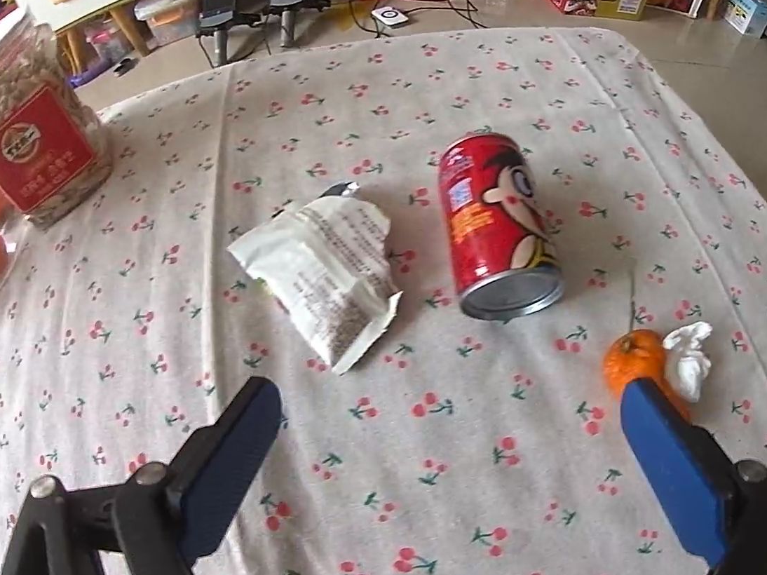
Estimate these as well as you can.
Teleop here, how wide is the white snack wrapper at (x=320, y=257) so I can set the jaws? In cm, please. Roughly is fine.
7cm.
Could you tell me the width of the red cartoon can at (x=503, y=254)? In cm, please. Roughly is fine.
4cm.
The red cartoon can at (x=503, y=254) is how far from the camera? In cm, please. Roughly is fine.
18cm.
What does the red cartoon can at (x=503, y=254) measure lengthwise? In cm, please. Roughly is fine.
10cm.
